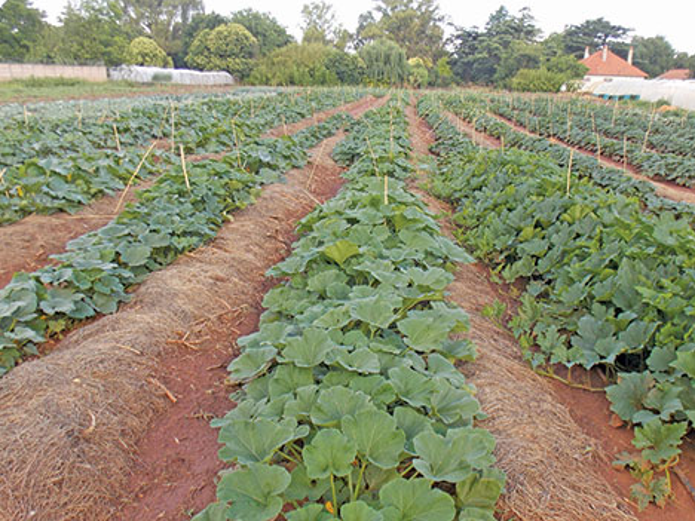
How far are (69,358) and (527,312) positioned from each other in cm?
323

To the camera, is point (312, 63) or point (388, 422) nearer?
point (388, 422)

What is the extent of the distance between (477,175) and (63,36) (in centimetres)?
5889

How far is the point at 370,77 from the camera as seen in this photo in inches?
1901

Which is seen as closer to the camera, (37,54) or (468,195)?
(468,195)

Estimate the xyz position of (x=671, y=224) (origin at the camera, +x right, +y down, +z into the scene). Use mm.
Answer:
(2690, -296, 4041)

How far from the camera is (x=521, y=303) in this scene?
4453 mm

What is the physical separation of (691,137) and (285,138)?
12.7 metres

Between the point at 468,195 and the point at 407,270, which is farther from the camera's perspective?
the point at 468,195

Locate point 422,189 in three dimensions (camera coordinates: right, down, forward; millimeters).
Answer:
(1183, -1112, 7914)

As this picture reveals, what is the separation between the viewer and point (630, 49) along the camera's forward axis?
214 ft

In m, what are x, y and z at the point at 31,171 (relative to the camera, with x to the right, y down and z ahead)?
(-3.91, -1.10, 6.67)

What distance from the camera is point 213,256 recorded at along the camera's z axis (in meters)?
5.16

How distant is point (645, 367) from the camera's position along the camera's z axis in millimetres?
3223

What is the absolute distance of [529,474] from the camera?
2250 millimetres

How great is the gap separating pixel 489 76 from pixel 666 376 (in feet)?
198

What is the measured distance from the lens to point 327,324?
9.24ft

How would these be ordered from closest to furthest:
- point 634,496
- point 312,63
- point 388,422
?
point 388,422
point 634,496
point 312,63

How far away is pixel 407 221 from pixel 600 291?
1.84 meters

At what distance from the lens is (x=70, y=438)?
268 cm

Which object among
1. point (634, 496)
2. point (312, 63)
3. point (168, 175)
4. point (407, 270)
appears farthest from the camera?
point (312, 63)

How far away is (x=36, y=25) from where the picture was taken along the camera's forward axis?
56020 millimetres

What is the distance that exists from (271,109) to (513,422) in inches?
620
